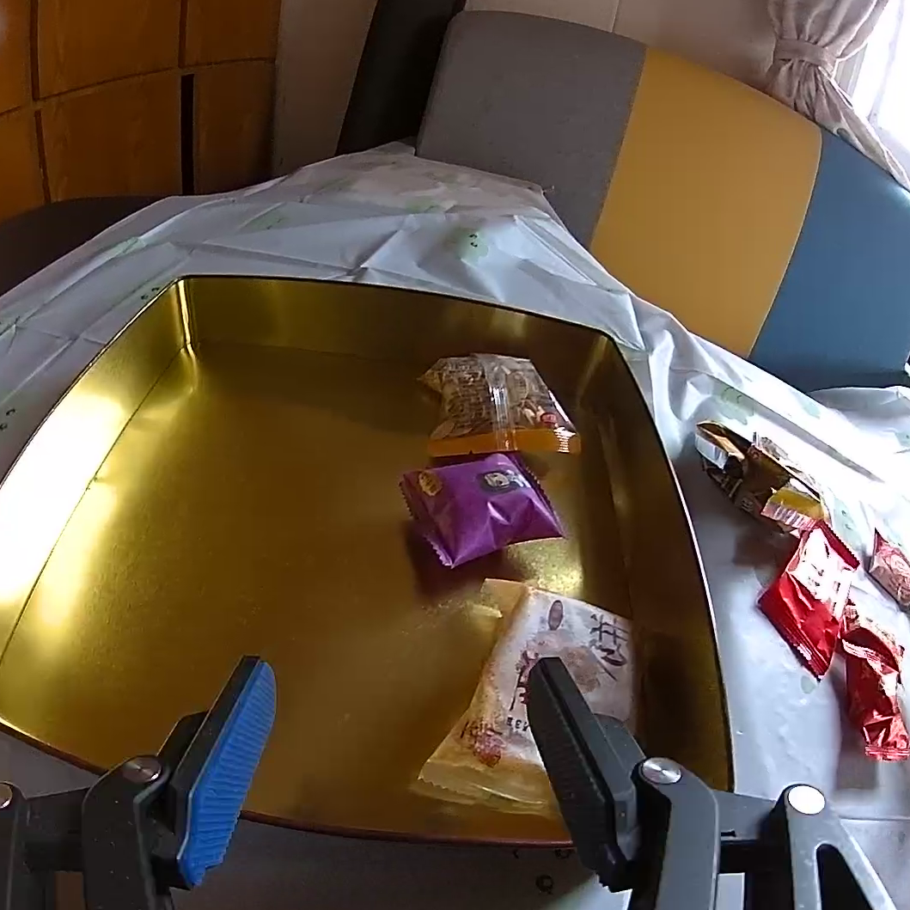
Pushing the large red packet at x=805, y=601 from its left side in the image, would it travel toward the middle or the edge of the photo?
the edge
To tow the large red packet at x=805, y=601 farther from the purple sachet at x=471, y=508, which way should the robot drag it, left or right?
right
